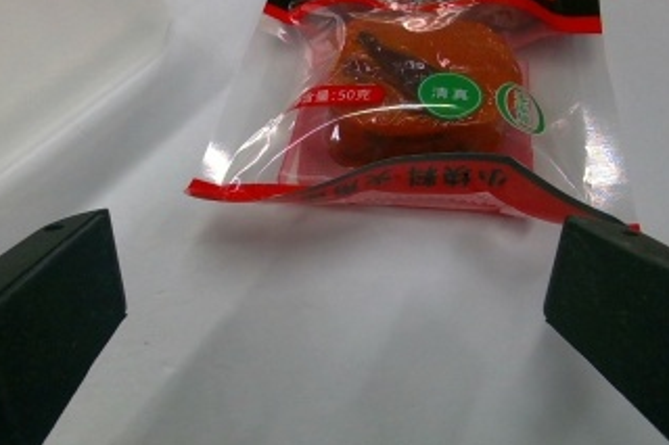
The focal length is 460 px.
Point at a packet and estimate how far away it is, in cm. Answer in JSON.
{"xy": [421, 99], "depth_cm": 12.4}
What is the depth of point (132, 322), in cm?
13.0
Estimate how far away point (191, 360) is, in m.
0.12
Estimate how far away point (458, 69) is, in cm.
12.8
